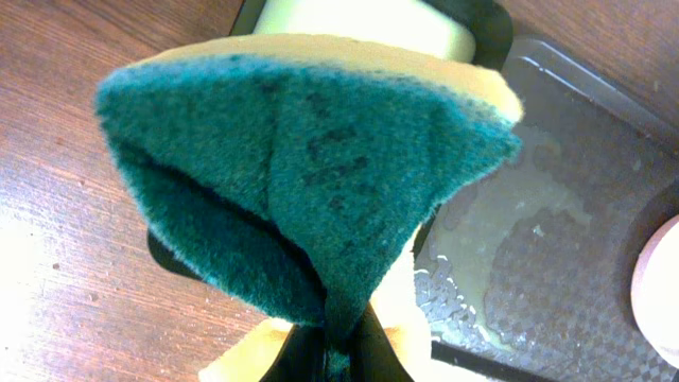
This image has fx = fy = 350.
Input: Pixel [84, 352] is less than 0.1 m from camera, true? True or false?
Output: false
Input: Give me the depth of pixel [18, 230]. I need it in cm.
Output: 24.3 cm
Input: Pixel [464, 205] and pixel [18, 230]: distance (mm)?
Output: 351 mm
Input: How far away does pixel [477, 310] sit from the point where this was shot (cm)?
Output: 33.4 cm
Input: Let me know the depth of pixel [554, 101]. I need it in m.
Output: 0.325 m
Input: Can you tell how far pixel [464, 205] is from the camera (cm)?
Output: 31.6 cm
